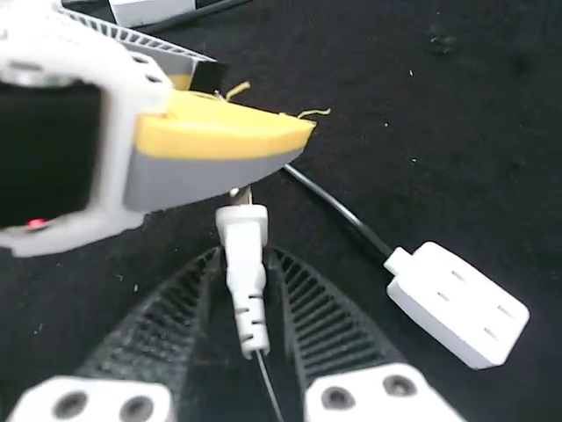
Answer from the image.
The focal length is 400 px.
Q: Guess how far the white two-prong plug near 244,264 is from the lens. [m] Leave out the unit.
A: 0.115
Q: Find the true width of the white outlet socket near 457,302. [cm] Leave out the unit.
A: 3.3
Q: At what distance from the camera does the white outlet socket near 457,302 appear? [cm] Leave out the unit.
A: 15.8
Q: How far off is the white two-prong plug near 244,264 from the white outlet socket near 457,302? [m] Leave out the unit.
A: 0.095
